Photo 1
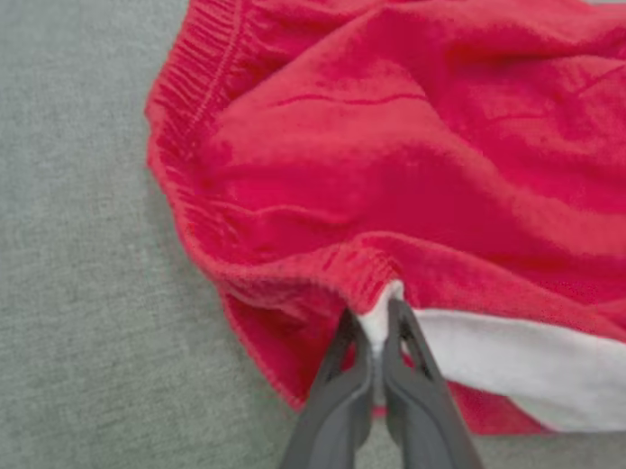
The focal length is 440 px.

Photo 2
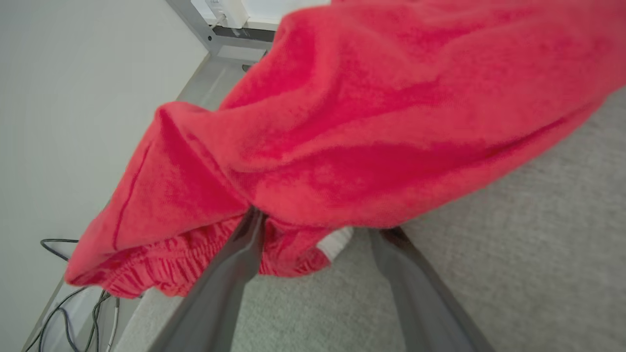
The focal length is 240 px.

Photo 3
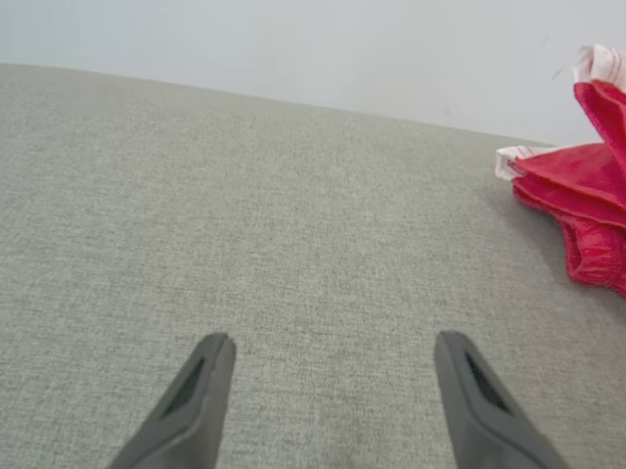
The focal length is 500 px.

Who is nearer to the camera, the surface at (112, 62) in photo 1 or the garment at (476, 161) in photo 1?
The garment at (476, 161) in photo 1.
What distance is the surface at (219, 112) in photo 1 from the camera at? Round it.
15 cm.
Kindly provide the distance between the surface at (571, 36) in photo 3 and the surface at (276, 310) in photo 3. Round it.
58 cm.
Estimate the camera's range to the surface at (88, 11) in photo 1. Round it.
21 cm.
